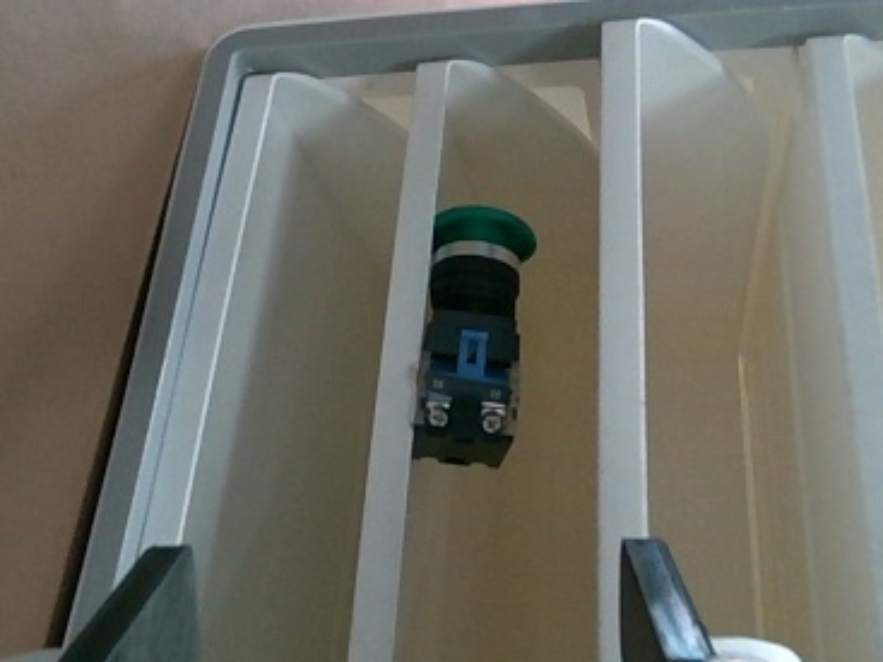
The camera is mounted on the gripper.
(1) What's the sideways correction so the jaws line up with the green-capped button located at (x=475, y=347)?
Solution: 1.2 cm right
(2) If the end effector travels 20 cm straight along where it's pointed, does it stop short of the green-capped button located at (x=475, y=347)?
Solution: nope
